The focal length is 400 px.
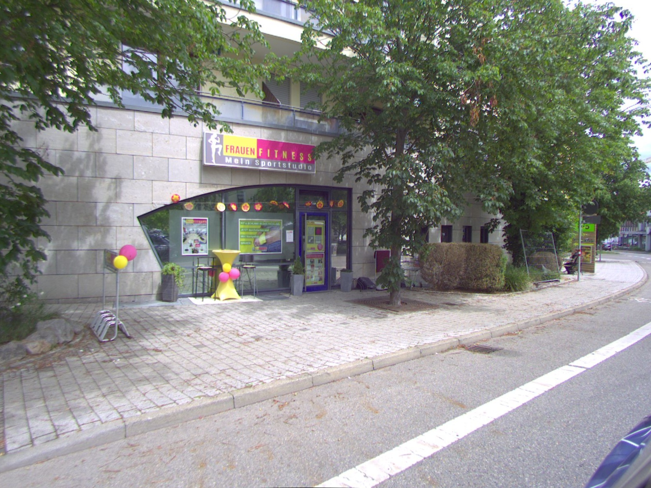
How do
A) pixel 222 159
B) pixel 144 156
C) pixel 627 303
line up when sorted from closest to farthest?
pixel 144 156 < pixel 222 159 < pixel 627 303

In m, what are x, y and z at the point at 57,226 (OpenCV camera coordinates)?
(-5.67, -0.35, 8.31)

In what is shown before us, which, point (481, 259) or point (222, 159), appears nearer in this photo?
point (222, 159)

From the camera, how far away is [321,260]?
1155 cm

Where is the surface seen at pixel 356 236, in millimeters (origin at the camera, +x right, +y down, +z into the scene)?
(894, -217, 11975)

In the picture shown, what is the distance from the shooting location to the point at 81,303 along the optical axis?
8259 millimetres

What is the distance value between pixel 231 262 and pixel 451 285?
6.51 m

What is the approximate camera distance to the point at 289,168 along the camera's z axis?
10.4m

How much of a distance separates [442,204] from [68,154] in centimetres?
790

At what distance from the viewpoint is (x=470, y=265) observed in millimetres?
12103

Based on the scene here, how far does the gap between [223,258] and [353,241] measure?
4077 millimetres

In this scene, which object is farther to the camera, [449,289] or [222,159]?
[449,289]

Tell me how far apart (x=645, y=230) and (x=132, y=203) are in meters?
93.1

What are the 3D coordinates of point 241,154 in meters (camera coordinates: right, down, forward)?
(-2.05, -2.10, 9.79)

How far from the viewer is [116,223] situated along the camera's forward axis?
8.77 m

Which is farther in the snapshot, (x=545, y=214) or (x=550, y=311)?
(x=545, y=214)

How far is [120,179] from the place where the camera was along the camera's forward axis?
8.74m

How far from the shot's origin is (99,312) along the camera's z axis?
21.4 feet

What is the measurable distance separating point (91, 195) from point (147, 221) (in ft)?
4.15

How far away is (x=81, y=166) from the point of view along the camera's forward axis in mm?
8443

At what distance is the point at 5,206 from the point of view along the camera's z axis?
205 inches

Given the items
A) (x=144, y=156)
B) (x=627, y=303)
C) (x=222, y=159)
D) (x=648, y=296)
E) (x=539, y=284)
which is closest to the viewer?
(x=144, y=156)

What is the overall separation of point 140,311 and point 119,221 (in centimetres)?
226
